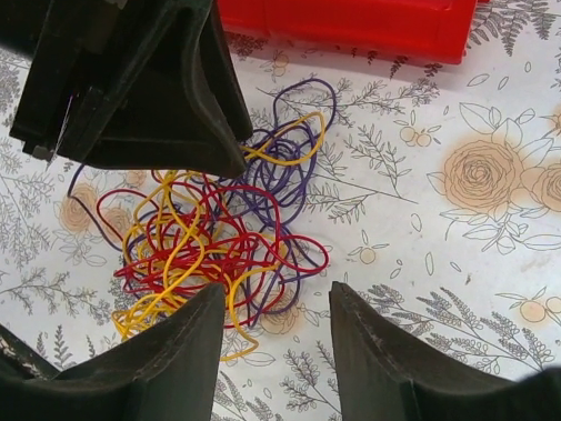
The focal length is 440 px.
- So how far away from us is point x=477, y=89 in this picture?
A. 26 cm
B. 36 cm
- A
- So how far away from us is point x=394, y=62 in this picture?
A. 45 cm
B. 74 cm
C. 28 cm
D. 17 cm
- C
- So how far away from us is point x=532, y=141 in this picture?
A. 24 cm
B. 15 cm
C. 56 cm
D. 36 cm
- A
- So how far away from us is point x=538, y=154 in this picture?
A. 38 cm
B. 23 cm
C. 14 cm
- B
